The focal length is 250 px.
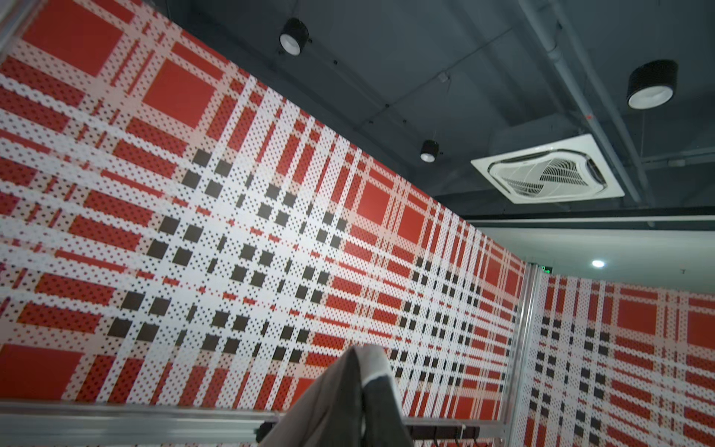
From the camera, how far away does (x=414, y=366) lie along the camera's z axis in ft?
1.96

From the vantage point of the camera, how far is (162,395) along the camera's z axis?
35.2 cm

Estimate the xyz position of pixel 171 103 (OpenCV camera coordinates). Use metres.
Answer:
(-0.274, -0.157, 0.358)

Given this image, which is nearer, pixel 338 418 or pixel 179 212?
pixel 338 418

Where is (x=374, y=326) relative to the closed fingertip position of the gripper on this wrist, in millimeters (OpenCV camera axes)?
(27, 160, 442)

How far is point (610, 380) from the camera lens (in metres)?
0.64

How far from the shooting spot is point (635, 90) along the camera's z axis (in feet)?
4.16

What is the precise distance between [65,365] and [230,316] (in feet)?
0.58

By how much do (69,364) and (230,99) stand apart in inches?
15.14

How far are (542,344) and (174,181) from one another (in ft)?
3.35

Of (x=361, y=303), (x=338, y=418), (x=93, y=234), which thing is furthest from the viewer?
(x=361, y=303)

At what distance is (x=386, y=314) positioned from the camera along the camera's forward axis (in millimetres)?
552

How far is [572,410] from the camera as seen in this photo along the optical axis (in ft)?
2.22

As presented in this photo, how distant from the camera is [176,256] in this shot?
0.36 metres

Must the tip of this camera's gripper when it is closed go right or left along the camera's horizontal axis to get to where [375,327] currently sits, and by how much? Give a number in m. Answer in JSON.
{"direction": "right", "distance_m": 0.030}

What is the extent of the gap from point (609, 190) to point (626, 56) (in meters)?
0.99

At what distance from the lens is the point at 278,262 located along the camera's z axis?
43.3 cm

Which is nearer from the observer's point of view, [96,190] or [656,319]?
[96,190]

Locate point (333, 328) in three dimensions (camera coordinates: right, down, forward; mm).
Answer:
(-55, 195, 487)

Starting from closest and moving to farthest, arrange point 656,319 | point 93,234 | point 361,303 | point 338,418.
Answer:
point 338,418
point 93,234
point 361,303
point 656,319

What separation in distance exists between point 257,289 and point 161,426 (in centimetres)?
19.3

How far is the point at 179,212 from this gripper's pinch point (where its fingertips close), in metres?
0.38

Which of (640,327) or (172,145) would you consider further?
(640,327)

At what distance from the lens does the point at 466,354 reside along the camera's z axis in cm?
69.6

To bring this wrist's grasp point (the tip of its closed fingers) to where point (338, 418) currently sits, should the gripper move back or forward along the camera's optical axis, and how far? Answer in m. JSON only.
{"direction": "back", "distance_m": 0.032}

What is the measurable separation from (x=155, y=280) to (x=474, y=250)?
71.4 cm

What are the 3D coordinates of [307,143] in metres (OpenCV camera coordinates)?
(-0.101, -0.133, 0.460)
